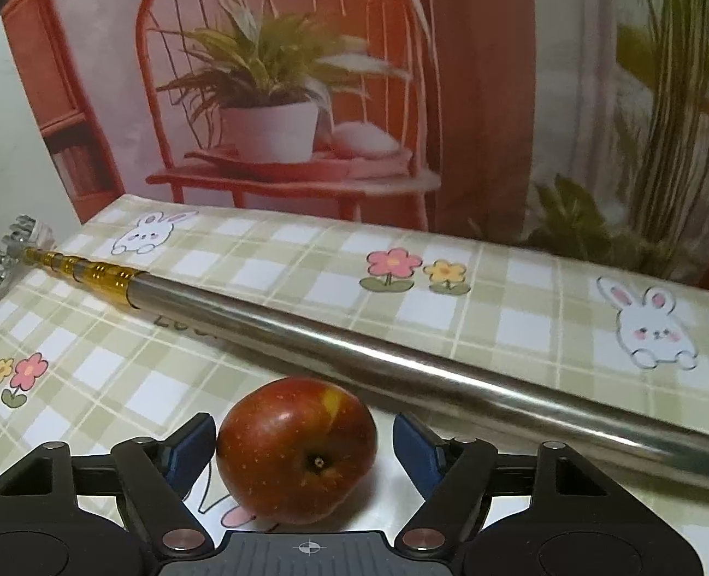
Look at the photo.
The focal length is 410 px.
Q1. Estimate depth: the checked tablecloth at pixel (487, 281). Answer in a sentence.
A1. The camera is 28.2cm from the checked tablecloth at pixel (487, 281).

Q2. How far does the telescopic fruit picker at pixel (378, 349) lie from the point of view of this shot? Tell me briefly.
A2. Depth: 20.4cm.

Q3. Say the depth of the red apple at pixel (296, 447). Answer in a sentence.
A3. The red apple at pixel (296, 447) sits about 13.9cm away.

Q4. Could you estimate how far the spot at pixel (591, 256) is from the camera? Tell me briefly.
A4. About 46.8cm.

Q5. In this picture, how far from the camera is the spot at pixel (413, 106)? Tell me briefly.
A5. 44.1cm from the camera.

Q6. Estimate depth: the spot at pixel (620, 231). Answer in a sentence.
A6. I'd say 43.5cm.

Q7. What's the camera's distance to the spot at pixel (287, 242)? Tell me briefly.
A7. About 34.1cm.

